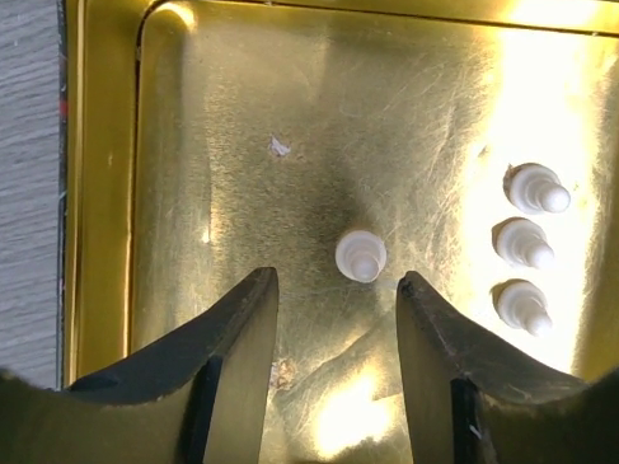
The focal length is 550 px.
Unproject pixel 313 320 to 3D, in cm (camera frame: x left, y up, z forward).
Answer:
(-0.2, -2.9, 18.3)

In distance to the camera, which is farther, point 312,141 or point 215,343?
point 312,141

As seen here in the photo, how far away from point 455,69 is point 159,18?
0.092 m

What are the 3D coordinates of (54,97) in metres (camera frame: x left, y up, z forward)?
(0.081, 0.043, 0.179)

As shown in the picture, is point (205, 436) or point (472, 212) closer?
point (205, 436)

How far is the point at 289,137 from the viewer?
0.567ft

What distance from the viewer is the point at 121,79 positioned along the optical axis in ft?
0.532

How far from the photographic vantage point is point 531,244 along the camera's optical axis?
0.521 ft

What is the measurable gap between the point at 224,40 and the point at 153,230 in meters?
0.065

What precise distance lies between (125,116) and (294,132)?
0.168 feet

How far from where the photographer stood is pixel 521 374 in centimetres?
7.5

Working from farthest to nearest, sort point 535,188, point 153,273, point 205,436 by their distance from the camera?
point 153,273 > point 535,188 > point 205,436

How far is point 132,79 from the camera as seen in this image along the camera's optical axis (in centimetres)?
17.2

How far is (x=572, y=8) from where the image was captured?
148 mm

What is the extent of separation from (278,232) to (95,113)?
0.213 ft

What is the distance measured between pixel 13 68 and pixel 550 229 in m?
0.179

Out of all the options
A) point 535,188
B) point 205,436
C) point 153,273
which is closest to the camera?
point 205,436

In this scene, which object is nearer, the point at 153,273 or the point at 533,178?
the point at 533,178

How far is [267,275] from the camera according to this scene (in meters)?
0.138

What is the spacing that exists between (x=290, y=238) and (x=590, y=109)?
0.102m

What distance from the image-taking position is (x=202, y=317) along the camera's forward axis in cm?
10.8

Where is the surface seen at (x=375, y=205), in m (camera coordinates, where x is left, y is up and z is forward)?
(-0.021, 0.009, 0.175)

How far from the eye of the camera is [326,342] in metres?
0.184
